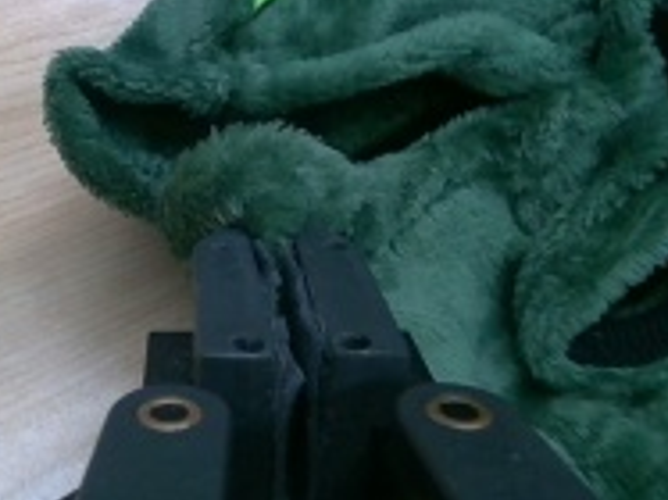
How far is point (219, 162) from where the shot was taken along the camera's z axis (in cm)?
11.1

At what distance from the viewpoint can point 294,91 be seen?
0.14 m

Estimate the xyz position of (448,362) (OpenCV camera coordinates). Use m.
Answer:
(0.019, 0.020, 0.143)

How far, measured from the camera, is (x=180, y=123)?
0.463ft

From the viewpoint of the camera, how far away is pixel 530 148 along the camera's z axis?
5.84 inches

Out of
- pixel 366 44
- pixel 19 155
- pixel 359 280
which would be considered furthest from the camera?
pixel 19 155

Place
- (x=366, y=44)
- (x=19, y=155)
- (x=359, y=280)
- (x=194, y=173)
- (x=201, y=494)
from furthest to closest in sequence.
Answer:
(x=19, y=155)
(x=366, y=44)
(x=194, y=173)
(x=359, y=280)
(x=201, y=494)

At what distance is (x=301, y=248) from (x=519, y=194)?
0.07m

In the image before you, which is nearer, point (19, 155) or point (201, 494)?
point (201, 494)

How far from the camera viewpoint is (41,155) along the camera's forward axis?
17.8cm

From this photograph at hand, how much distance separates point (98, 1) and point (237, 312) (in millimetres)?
154

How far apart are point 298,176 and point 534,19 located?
72 millimetres

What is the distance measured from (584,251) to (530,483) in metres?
0.09

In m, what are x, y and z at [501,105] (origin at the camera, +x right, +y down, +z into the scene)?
(0.030, -0.027, 0.151)

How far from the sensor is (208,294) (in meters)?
0.09

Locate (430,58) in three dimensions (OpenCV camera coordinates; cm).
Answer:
(1.6, -3.3, 14.0)

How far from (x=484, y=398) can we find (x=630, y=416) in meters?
0.09

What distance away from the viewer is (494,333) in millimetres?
152

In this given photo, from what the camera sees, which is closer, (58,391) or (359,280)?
(359,280)

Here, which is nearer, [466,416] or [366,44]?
[466,416]

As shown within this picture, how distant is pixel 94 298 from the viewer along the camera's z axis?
165 millimetres

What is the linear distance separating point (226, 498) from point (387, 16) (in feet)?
0.36

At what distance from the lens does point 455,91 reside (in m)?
0.15
